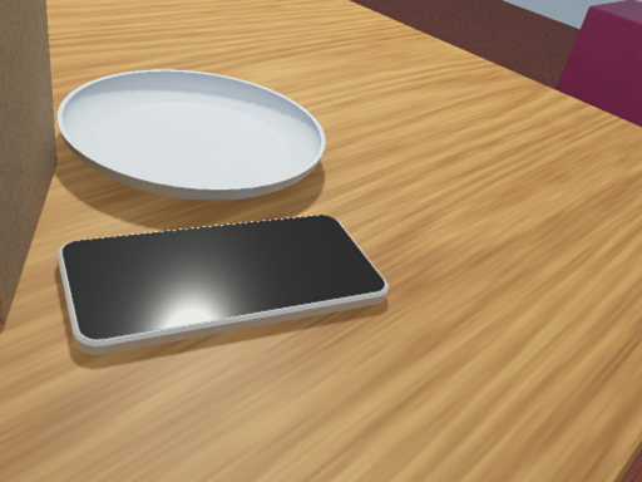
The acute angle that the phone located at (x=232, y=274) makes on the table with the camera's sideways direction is 25°.
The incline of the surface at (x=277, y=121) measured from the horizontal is 27°.
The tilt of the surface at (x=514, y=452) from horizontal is 0°.
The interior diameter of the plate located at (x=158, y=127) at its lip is 0.16 meters.
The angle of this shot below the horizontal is 34°.
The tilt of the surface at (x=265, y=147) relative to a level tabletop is 0°.
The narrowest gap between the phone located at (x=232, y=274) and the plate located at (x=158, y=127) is 0.02 meters.
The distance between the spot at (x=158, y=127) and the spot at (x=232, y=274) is 0.16 meters.
